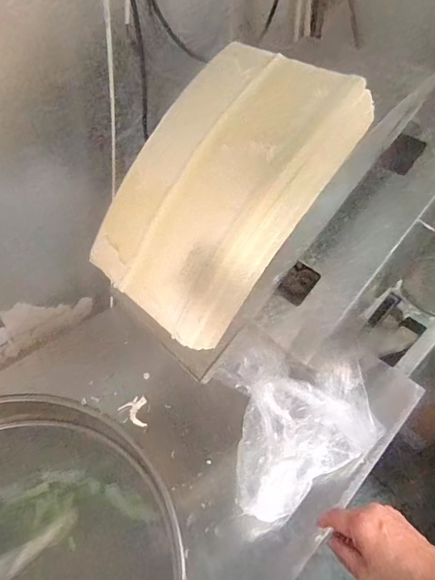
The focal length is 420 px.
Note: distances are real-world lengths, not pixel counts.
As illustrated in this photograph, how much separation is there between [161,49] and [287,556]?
28.22 inches

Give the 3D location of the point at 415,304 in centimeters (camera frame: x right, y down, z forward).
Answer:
(38.3, 2.9, 80.7)

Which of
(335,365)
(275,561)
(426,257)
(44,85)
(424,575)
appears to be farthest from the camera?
(426,257)

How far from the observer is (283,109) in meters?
0.409

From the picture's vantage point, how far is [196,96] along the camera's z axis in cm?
47.2

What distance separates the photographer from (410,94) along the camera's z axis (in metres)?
0.467

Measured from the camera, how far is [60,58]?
55.2 centimetres

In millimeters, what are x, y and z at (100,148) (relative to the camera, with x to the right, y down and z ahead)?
(-183, -221, 650)

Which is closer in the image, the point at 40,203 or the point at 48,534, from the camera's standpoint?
the point at 48,534

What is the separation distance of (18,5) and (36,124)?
0.140 meters

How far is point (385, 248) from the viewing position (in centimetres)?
49.5

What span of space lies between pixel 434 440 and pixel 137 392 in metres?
0.951

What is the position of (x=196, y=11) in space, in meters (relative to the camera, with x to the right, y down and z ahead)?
(-0.033, -0.429, 0.642)

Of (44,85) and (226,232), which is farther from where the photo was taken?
(44,85)

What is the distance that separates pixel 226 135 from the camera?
1.429 ft

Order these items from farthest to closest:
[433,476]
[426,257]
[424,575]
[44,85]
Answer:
[433,476] > [426,257] > [44,85] > [424,575]

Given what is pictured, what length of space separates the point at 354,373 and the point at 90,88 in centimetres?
58.0

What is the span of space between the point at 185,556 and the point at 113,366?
310 mm

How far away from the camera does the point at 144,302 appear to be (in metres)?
0.459

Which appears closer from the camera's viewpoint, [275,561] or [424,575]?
[424,575]

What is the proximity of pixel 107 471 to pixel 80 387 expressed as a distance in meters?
0.242

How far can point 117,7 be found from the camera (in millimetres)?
551

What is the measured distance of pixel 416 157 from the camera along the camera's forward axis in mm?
502
